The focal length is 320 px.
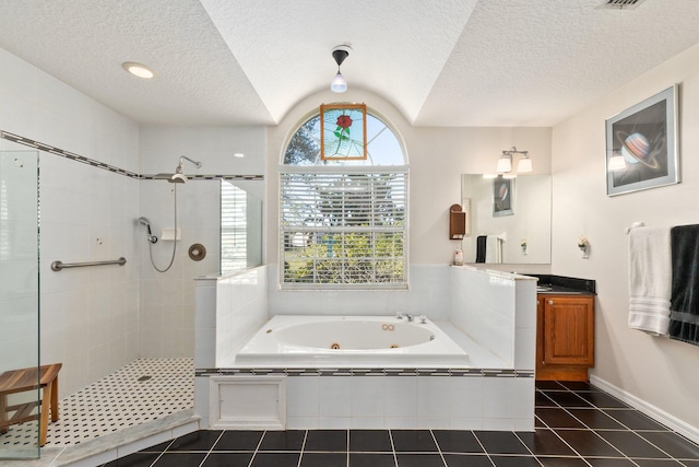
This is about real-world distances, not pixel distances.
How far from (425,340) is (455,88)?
2072 millimetres

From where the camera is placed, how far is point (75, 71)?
2217mm

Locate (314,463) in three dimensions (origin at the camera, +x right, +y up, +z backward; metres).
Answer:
(-0.20, -1.27, -1.79)

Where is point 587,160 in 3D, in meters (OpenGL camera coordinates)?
(2.12, 0.65, -2.88)

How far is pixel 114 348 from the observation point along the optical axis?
283 cm

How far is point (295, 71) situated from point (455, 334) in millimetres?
2615

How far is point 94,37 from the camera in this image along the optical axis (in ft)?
6.11

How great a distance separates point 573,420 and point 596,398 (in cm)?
50

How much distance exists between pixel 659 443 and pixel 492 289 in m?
1.27

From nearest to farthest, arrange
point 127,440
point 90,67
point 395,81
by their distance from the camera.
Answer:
point 127,440, point 90,67, point 395,81

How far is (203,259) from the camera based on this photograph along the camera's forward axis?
316 centimetres

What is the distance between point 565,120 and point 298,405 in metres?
3.46

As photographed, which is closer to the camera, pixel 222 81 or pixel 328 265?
pixel 222 81

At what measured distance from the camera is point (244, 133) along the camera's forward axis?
3.21 m

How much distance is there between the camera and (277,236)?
3.25 meters

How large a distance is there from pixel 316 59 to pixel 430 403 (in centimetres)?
270

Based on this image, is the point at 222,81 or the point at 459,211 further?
the point at 459,211

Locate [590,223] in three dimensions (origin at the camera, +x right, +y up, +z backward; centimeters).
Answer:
(212, 9, -284)

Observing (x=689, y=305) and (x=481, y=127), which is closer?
(x=689, y=305)

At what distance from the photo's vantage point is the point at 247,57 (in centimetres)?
218

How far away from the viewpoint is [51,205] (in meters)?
2.29

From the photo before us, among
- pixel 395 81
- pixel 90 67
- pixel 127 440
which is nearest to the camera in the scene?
pixel 127 440

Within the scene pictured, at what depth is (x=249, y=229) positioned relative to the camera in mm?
2828
